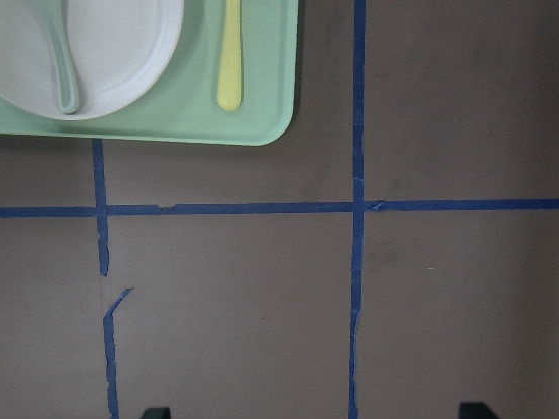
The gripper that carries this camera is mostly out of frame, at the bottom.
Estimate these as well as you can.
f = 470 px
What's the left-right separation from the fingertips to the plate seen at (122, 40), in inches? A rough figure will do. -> 6 in left.
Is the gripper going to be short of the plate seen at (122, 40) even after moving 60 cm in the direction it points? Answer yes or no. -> No.
